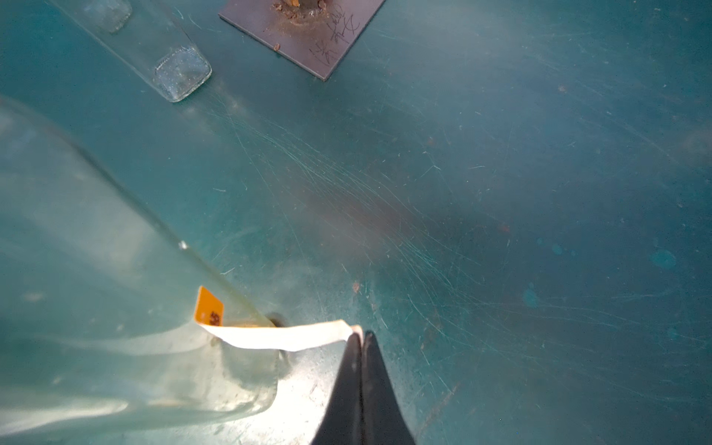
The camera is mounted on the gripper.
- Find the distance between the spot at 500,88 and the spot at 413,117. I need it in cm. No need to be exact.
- Roughly 9 cm
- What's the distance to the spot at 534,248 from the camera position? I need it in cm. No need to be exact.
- Roughly 22 cm
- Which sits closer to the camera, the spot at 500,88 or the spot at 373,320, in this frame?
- The spot at 373,320
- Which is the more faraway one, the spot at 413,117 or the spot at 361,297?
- The spot at 413,117
